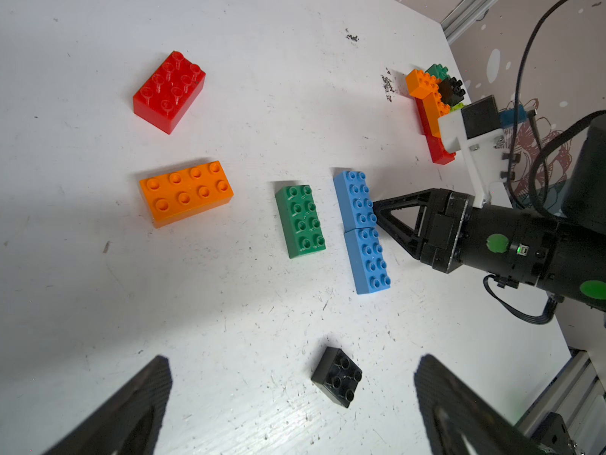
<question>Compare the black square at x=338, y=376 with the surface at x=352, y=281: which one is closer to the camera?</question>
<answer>The black square at x=338, y=376.</answer>
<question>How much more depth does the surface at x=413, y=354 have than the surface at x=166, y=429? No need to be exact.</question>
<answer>Approximately 0.13 m.</answer>
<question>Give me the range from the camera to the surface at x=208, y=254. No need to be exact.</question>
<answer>Approximately 0.21 m.</answer>
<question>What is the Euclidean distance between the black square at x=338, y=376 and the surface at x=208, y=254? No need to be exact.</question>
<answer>Approximately 0.14 m.</answer>
